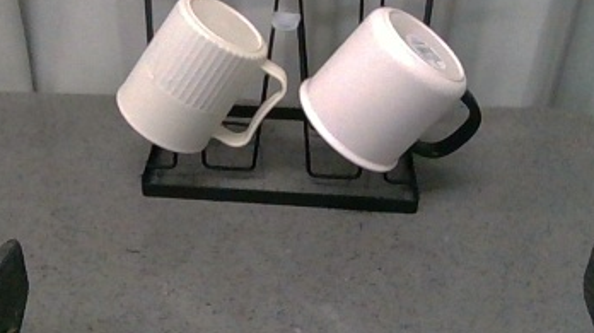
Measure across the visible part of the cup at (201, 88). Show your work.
Physical span ≈ 11.2 cm
Opposite edges: (162, 145), (248, 22)
Span in the image = √((248 − 162)² + (145 − 22)²) = 150 px
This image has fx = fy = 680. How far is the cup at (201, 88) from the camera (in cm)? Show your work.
Distance = focal length × physical span / span in the image = 680 × 11.2 / 150 = 50.8 cm
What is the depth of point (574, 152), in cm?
62.1
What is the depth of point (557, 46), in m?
0.675
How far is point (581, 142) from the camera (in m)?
0.638
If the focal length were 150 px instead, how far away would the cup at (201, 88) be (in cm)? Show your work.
Distance = focal length × physical span / span in the image = 150 × 11.2 / 150 = 11.2 cm
